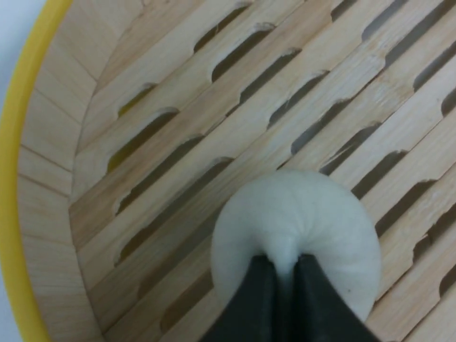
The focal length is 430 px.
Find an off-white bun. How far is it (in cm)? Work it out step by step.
Pixel: (291, 216)
Endpoints: (215, 230), (380, 251)
Span in pixels = sqrt((380 - 215)^2 + (251 - 230)^2) = 166 px
Physical span ≈ 5.0 cm
Distance = focal length * physical span / span in pixels = 430 * 5.0 / 166 = 13.0 cm
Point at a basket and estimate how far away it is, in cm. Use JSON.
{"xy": [177, 96], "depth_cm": 16.8}
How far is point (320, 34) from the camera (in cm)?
17.3
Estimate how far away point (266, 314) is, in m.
0.087
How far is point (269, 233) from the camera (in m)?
0.118
